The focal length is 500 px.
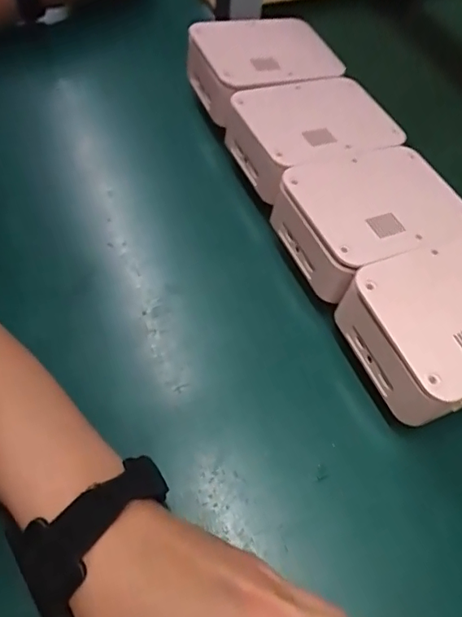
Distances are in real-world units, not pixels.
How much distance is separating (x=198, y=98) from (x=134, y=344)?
10.12 inches

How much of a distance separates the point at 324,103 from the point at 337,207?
128 mm

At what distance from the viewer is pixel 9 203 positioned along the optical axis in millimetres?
641

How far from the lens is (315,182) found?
0.36m

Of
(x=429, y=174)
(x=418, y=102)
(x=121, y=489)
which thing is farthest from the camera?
(x=418, y=102)

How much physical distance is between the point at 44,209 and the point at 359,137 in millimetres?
437

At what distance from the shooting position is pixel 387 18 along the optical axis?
25.39 inches

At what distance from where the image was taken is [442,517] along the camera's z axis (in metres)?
0.30

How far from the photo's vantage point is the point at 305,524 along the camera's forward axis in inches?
11.84

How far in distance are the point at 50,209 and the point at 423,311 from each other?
0.52 m

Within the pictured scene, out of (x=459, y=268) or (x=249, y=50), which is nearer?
(x=459, y=268)

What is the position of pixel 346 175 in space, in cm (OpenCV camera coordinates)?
(8.7, -9.9, 37.0)

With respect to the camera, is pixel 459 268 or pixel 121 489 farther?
pixel 459 268

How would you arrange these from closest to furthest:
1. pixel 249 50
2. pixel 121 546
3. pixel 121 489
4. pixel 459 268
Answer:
pixel 121 546, pixel 121 489, pixel 459 268, pixel 249 50

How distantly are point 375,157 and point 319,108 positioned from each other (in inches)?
2.82

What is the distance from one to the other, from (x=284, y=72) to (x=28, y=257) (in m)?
0.46

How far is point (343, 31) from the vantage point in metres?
0.62

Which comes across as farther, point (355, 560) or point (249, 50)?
point (249, 50)

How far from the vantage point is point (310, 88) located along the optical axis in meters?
0.43

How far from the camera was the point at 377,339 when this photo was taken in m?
0.31

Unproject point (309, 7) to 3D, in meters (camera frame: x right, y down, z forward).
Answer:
(0.092, -0.350, 0.577)

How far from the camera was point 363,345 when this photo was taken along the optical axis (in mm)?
326

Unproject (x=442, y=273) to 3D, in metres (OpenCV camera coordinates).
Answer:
(0.137, -0.023, 0.322)
